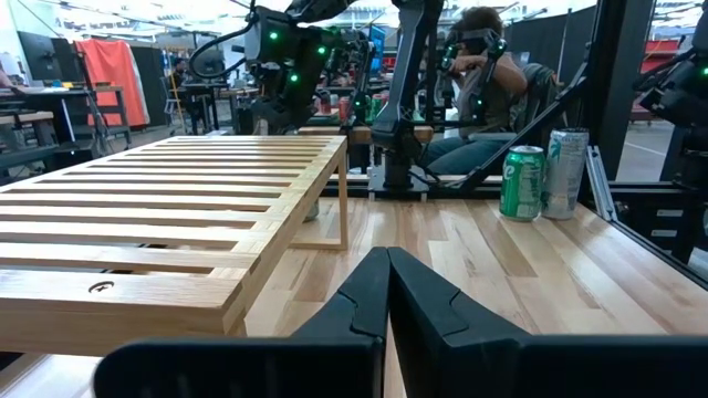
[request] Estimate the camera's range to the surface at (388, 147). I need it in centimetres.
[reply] Approx. 72.0 centimetres.
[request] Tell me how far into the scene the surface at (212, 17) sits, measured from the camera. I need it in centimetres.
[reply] Approx. 452.6 centimetres.
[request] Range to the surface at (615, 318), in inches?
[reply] Approx. 14.7 inches.
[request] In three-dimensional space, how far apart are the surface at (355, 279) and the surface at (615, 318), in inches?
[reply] Approx. 16.3 inches.
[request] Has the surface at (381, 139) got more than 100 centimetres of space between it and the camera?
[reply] No.
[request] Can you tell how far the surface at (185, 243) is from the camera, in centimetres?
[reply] Approx. 17.4 centimetres.
